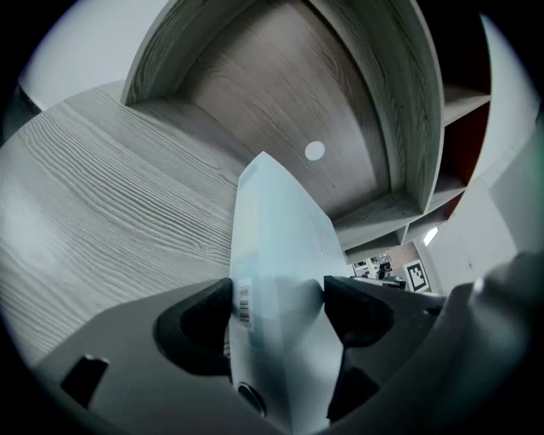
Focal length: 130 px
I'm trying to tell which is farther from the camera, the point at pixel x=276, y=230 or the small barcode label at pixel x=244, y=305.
the point at pixel x=276, y=230
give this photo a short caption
gripper holding an item by a wooden shelf
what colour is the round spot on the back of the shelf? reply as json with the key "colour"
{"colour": "white"}
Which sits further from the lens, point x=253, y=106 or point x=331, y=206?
point x=331, y=206
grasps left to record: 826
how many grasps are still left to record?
826 grasps
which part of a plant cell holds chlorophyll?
the chloroplast
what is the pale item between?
the gripper's fingers
